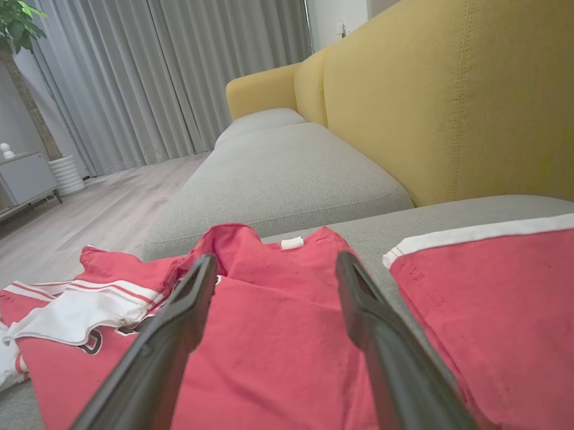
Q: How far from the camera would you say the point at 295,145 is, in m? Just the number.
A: 0.953
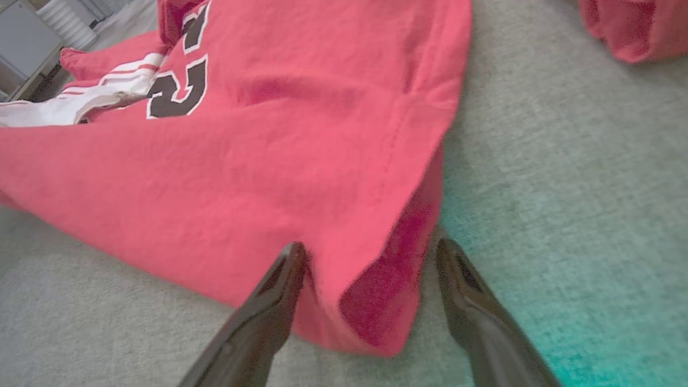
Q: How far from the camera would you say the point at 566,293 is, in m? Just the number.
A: 0.077
